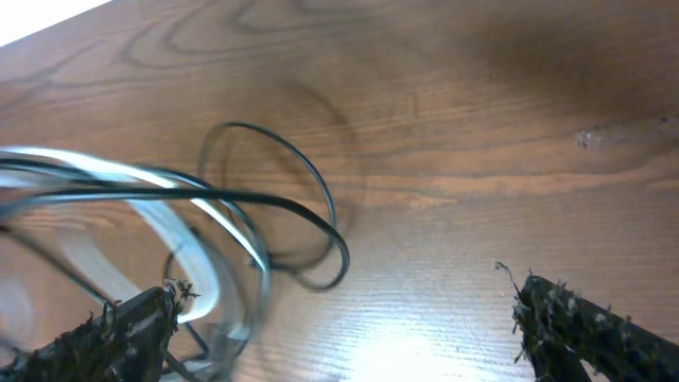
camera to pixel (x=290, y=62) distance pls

15.5 inches

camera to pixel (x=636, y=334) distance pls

2.5 inches

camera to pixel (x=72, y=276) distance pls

19.7 inches

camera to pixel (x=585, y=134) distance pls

11.0 inches

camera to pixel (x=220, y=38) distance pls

17.2 inches

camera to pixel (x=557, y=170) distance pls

11.2 inches

